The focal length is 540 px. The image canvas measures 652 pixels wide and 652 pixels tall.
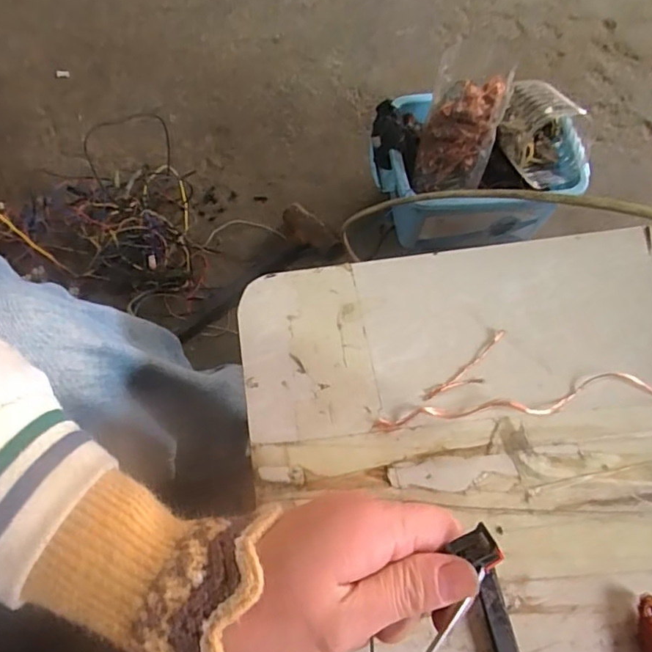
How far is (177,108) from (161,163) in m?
0.132

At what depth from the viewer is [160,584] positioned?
19.2 centimetres

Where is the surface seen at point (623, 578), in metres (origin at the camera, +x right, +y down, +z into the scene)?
(0.157, 0.133, 0.287)

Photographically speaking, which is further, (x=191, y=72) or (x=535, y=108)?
(x=191, y=72)

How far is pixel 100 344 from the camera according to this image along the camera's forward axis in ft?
1.129

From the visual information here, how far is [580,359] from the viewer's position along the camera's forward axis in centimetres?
33.6

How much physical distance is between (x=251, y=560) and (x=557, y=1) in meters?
1.294

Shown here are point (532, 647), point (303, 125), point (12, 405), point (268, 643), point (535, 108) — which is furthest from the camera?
point (303, 125)

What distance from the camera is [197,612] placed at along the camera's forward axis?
188 millimetres

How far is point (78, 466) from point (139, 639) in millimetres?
69

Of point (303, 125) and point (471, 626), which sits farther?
point (303, 125)

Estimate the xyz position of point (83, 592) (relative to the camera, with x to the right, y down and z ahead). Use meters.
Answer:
(-0.087, 0.095, 0.195)

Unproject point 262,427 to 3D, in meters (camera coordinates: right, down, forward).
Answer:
(-0.037, 0.060, 0.318)

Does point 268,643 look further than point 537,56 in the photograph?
No

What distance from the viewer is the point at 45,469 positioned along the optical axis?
21.0 cm

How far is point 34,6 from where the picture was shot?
106.9 cm

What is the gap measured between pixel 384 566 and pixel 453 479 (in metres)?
0.108

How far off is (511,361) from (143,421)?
269 millimetres

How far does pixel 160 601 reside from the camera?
18.9 centimetres

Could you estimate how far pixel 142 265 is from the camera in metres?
0.811

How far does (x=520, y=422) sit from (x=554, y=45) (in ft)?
3.370

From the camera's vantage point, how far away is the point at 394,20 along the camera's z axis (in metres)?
1.080

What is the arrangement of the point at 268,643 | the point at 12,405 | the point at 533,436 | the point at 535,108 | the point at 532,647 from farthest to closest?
the point at 535,108
the point at 533,436
the point at 532,647
the point at 12,405
the point at 268,643
